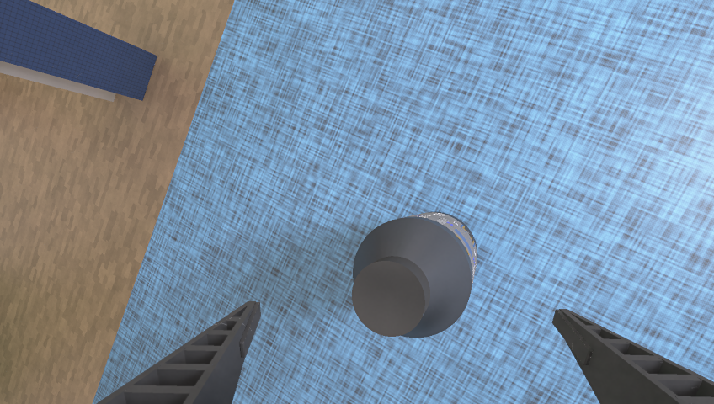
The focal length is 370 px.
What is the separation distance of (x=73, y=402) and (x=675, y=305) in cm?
227.4

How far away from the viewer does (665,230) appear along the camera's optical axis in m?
0.224

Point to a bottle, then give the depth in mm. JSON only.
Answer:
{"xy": [414, 275], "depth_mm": 141}

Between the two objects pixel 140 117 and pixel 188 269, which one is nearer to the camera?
pixel 188 269

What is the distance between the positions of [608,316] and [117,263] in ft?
5.972

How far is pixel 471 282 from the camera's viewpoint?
173mm

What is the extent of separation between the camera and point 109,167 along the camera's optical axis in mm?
1601

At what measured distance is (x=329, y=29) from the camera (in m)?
0.299

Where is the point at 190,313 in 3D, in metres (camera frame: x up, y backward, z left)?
(-0.107, -0.351, 0.160)

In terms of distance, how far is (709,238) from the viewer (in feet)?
0.710

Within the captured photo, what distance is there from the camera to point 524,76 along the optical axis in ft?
0.819

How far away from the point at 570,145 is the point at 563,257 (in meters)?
0.075

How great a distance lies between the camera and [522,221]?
0.251m

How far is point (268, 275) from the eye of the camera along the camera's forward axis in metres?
0.321

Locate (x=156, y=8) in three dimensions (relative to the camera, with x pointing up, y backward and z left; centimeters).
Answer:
(79.3, -150.0, 82.4)

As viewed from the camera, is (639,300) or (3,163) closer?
(639,300)

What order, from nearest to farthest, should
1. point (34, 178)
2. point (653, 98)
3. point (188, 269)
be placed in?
point (653, 98), point (188, 269), point (34, 178)

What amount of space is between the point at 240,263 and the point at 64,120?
6.250 ft
